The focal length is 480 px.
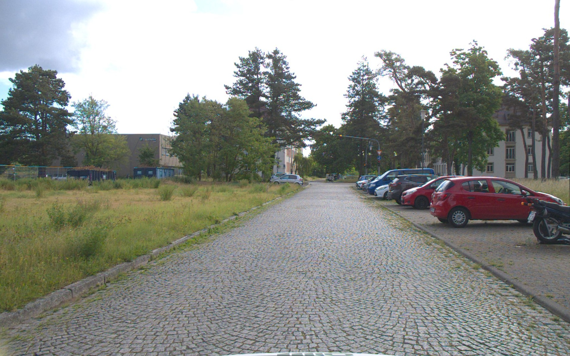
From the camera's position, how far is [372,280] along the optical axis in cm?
680

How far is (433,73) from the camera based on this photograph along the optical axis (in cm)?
5675

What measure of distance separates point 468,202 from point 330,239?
5722 millimetres

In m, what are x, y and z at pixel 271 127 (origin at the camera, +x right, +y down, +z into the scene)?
(-2.90, -7.13, 74.76)

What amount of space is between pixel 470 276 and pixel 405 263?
1.10m

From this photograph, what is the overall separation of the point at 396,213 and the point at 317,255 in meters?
12.0

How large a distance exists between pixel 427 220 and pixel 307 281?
10.7 m

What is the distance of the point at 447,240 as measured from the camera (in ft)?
37.5

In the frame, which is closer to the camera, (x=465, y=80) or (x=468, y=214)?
(x=468, y=214)

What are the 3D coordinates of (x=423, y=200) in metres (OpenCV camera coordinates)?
(6.15, 1.11, 22.06)

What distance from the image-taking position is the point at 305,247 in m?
9.74

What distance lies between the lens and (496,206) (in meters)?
14.3

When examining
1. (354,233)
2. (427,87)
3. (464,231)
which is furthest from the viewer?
(427,87)

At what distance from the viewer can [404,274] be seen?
728 cm

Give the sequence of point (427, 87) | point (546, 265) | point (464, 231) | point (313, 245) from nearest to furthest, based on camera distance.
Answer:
point (546, 265), point (313, 245), point (464, 231), point (427, 87)

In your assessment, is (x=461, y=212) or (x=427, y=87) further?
(x=427, y=87)

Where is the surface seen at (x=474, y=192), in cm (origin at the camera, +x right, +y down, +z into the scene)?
(559, 49, 1446)

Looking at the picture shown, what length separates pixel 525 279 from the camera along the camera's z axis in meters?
7.12

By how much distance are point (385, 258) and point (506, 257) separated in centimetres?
239

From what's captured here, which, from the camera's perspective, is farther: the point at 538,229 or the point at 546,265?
the point at 538,229

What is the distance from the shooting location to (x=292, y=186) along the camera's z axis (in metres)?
48.6

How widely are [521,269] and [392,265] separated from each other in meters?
2.13

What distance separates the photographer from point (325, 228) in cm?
1321
